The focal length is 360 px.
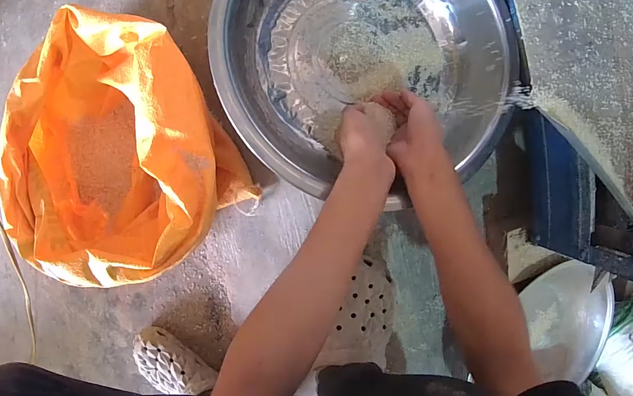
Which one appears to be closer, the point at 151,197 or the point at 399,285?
the point at 151,197

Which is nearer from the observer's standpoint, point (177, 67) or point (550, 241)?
point (177, 67)

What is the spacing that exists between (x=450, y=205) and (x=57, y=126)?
63.0cm

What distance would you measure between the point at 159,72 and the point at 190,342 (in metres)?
0.491

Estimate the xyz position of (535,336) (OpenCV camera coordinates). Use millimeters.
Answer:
(490, 318, 658)

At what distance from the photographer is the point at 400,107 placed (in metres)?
0.494

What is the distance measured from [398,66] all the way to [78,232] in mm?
596

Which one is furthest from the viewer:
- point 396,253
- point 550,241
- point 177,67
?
point 396,253

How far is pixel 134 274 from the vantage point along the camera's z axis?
0.374 metres

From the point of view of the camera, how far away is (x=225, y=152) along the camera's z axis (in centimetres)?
51.5

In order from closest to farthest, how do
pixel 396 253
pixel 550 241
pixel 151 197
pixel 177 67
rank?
1. pixel 177 67
2. pixel 550 241
3. pixel 151 197
4. pixel 396 253

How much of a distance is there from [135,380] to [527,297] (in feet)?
2.710

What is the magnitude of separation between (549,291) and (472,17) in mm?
570

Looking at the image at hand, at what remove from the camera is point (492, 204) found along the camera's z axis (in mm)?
590

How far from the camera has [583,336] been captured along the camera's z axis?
614mm

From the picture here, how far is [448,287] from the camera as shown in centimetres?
37.7

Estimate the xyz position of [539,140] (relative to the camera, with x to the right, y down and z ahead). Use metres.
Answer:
(0.327, -0.080, 0.451)

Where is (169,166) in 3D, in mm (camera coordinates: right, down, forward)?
(-162, -33, 373)

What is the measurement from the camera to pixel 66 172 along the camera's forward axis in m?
0.519

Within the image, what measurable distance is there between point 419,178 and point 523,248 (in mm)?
282

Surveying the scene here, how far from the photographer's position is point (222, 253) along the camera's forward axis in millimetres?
583

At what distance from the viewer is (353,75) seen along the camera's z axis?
52.2cm

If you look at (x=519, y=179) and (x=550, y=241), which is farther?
(x=519, y=179)
